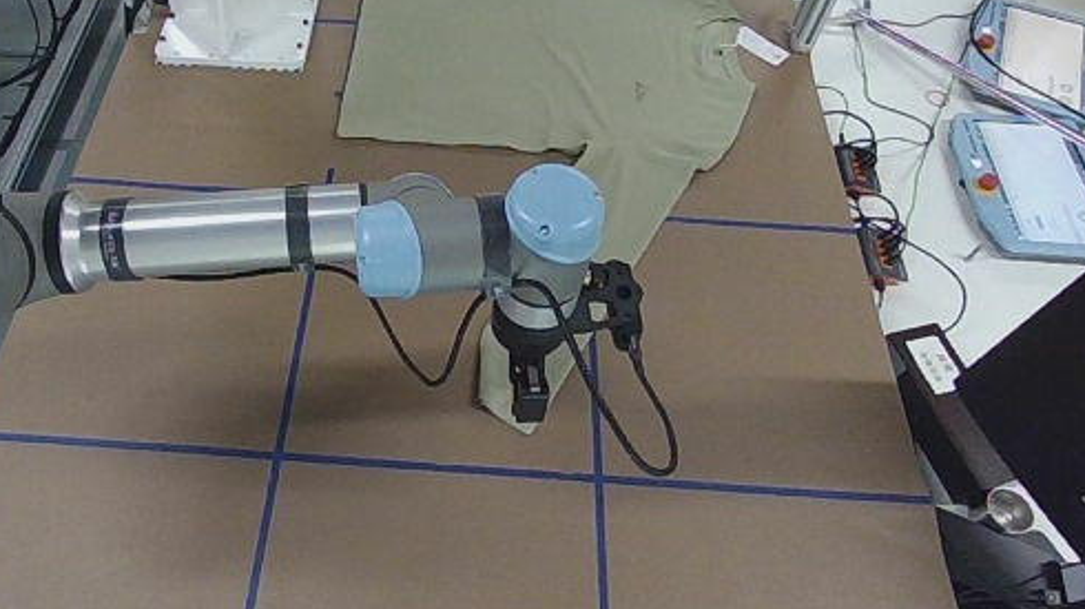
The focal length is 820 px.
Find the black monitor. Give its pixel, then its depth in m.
(1061, 397), 0.864 m
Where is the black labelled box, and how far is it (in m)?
(964, 470), 1.065 m
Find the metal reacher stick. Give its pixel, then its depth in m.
(990, 85), 1.503 m
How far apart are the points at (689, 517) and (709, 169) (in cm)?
54.7
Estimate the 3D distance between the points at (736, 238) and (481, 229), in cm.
72.0
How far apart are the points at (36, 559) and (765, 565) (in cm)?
84.7
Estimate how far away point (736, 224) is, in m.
1.226
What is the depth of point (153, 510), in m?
0.981
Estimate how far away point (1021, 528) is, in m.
1.046
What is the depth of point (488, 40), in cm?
145.0
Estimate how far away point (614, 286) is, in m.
0.759
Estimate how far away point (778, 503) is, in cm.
98.8
